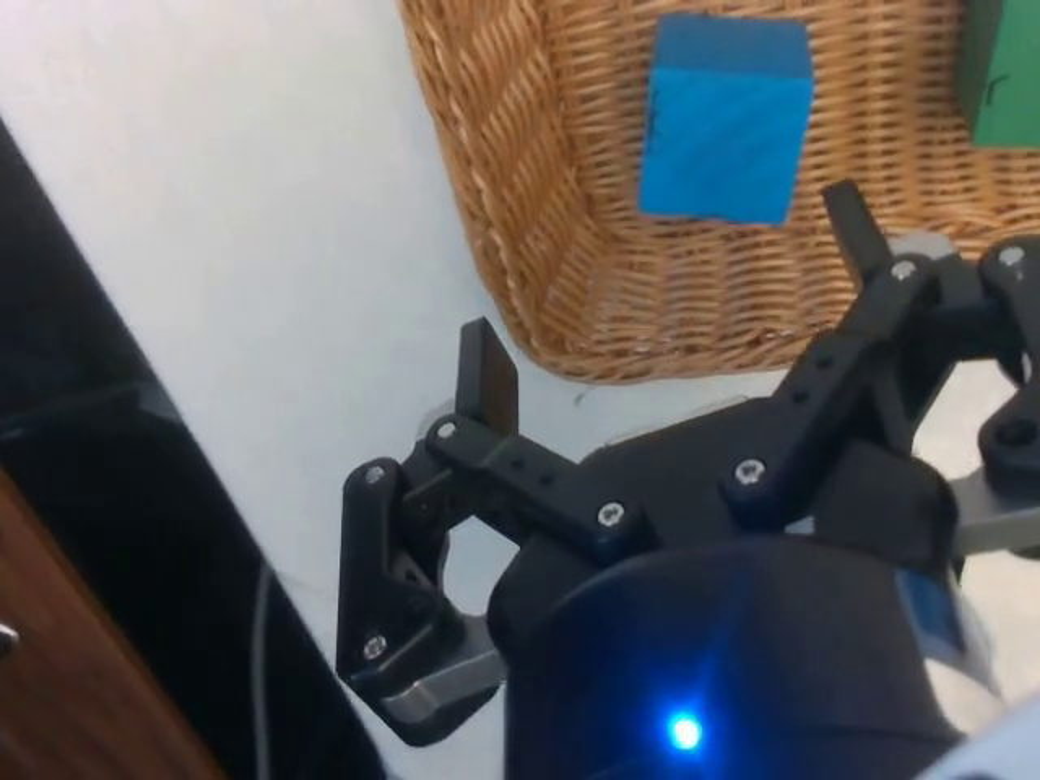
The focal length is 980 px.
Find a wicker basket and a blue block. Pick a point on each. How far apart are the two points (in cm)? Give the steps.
Wicker basket: at (537, 242), depth ≈ 37.8 cm
Blue block: at (728, 116), depth ≈ 30.4 cm
Difference across the image ≈ 6.3 cm
Depth difference = 37.8 - 30.4 = 7.4 cm
Distance = sqrt(difference across the image^2 + depth difference^2) = sqrt(6.3^2 + 7.4^2) = 9.7 cm
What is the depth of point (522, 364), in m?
0.469
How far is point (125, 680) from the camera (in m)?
0.792
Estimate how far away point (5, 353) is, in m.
1.179
